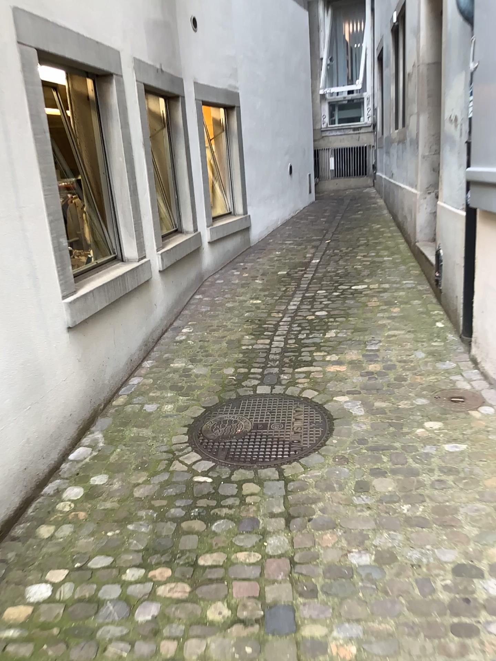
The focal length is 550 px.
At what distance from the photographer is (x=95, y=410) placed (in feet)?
10.2

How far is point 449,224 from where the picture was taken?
356 centimetres

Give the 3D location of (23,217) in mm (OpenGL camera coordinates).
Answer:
(-974, 464, -2398)

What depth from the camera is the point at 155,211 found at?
4051mm

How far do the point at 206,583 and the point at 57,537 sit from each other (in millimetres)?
691

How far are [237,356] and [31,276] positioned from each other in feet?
5.32

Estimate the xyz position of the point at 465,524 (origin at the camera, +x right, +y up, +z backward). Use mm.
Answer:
(809, -745, -2041)

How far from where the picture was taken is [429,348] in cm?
354

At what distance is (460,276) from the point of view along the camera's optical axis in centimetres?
343

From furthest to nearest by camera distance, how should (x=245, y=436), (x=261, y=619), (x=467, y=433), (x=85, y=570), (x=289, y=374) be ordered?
(x=289, y=374) > (x=245, y=436) > (x=467, y=433) > (x=85, y=570) > (x=261, y=619)

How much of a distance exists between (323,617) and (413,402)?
1444 mm

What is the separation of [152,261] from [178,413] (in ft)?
4.29

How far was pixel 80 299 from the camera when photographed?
2926 mm

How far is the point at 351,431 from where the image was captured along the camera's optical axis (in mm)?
2730

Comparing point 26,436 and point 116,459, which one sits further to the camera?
point 116,459

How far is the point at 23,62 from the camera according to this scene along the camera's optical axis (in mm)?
2430

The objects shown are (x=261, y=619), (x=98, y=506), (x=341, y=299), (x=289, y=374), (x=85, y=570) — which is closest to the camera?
(x=261, y=619)

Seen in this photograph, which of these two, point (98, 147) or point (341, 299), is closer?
point (98, 147)

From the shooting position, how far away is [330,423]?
283 centimetres

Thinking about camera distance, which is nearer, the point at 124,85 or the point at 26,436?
the point at 26,436

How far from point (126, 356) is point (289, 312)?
1.44m

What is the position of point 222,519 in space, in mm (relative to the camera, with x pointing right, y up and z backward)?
(-99, -783, -2199)

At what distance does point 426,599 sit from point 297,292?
132 inches
